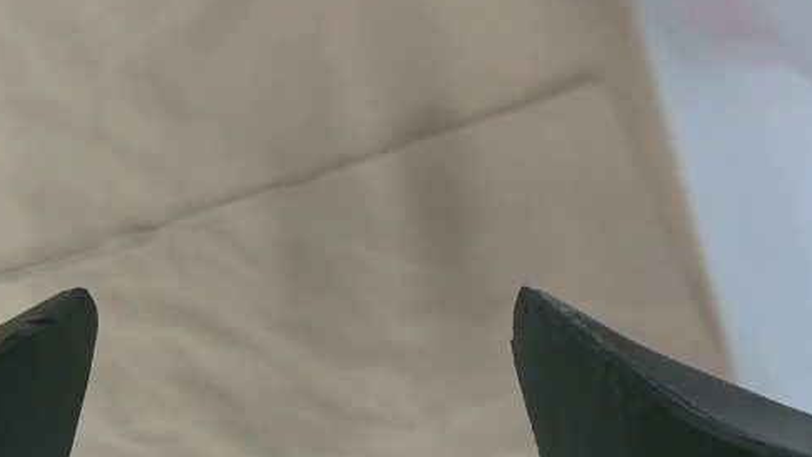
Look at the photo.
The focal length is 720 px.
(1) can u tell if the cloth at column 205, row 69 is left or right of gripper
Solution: The answer is left.
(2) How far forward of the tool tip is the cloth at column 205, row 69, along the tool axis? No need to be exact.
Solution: Estimated 13 cm.
